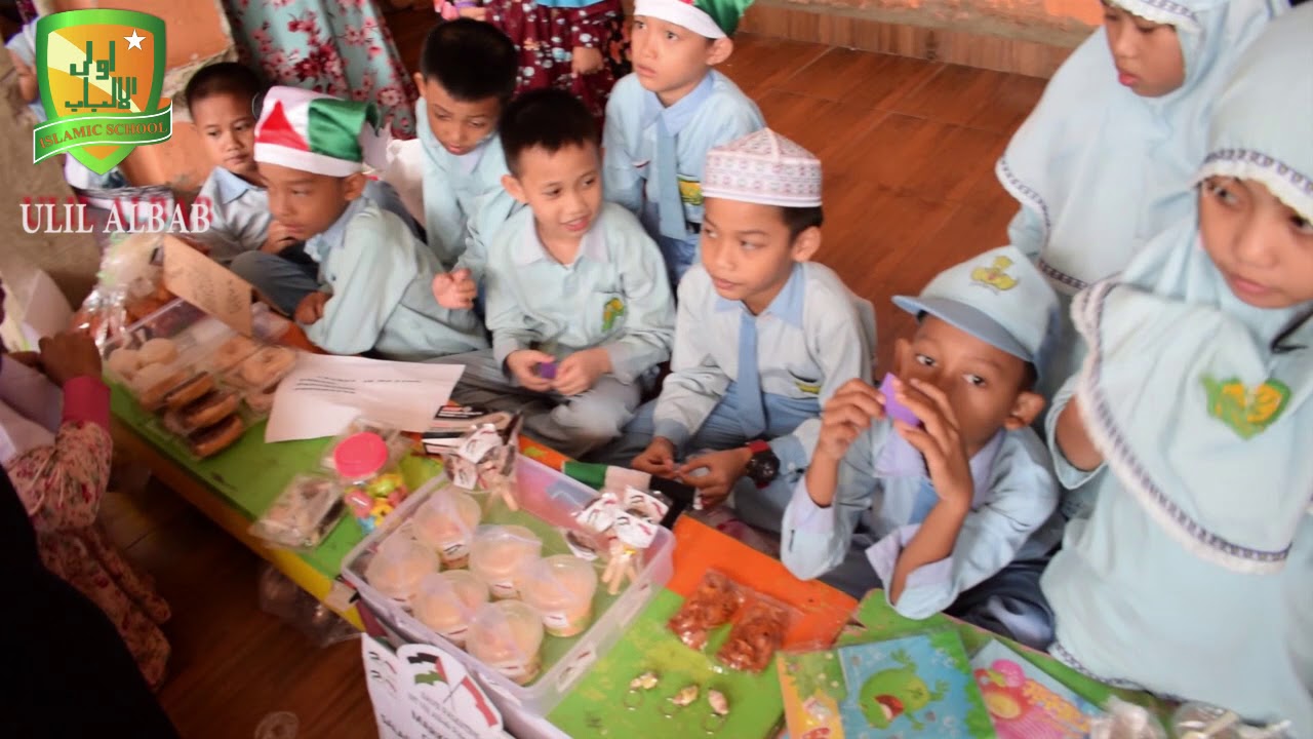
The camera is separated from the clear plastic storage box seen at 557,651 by 147.7 centimetres.
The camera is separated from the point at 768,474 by 189.3 centimetres.
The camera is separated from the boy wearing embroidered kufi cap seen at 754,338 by 193.0 centimetres.
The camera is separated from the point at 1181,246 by 126.5 centimetres.
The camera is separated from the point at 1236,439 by 121.7 centimetres.
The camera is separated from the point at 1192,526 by 125.3 centimetres.
